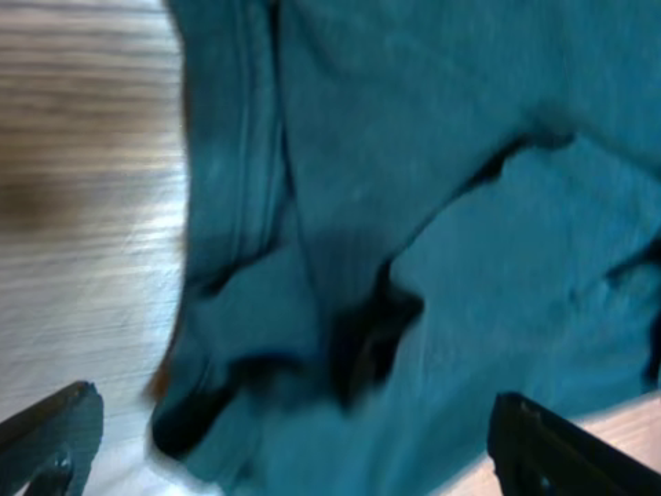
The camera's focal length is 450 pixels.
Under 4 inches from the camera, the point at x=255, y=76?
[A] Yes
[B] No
B
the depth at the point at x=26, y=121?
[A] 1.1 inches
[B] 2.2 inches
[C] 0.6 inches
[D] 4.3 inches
D
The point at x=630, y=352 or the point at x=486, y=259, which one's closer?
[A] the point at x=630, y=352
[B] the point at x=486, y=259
B
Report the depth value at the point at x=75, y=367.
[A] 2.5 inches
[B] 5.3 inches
B
